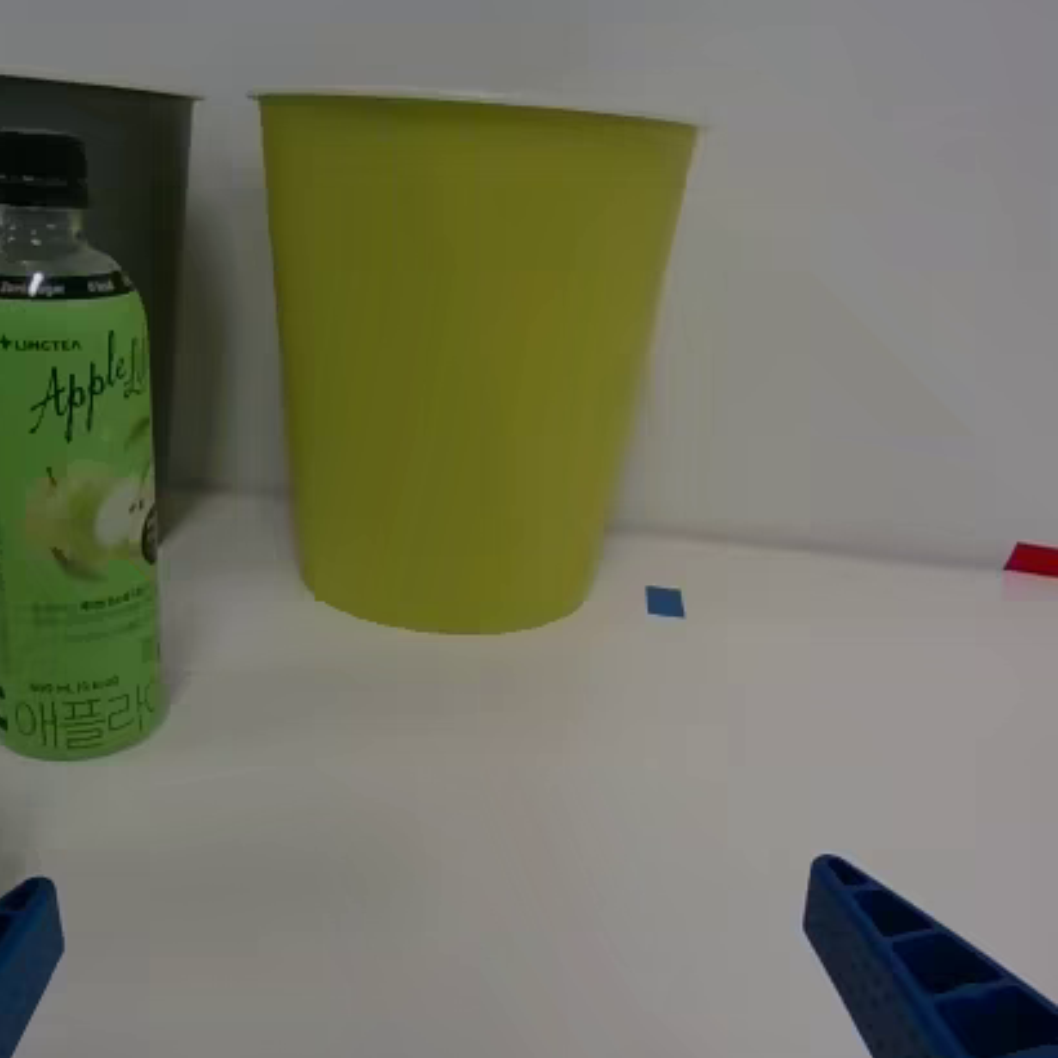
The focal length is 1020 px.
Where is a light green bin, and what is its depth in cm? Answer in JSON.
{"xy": [463, 347], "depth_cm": 42.2}
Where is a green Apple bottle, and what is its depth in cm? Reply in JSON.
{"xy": [50, 370], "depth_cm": 30.5}
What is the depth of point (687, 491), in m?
0.628
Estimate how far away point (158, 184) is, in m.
0.458
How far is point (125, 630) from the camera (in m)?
0.354
